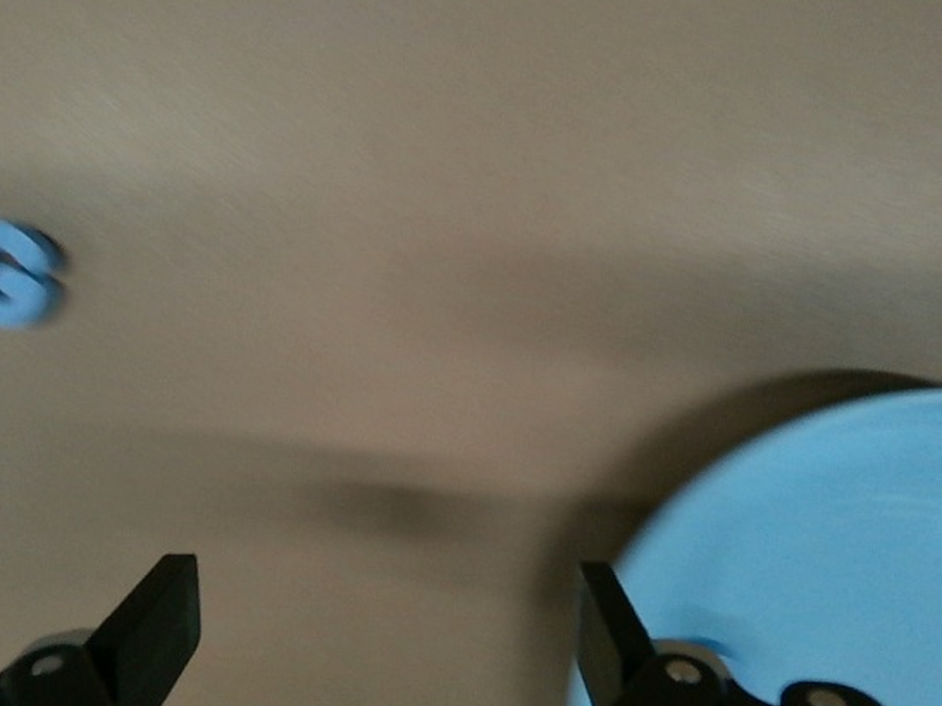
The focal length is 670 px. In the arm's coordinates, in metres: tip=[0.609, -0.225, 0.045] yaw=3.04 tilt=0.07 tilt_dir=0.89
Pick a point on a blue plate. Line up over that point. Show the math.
Blue plate: pixel (815, 557)
Where the gripper would land: (403, 511)
Error right in the image ~ 0.128 m
Error up in the image ~ -0.013 m
Image right, in the arm's axes = (cos(yaw), sin(yaw)) = (cos(3.04), sin(3.04)) = (-0.995, 0.101)
Image up, in the arm's axes = (-sin(yaw), cos(yaw)) = (-0.101, -0.995)
Move = error right * image right + error up * image up = 0.128 * (-0.995, 0.101) + (-0.013) * (-0.101, -0.995) = (-0.126, 0.026) m
Goal = tip + move = (0.609, -0.225) + (-0.126, 0.026) = (0.483, -0.199) m
Distance to move = sqrt((-0.126)**2 + 0.026**2) = 0.129 m
Lined up already (within 0.02 m)? 0.129 >= 0.02, so no
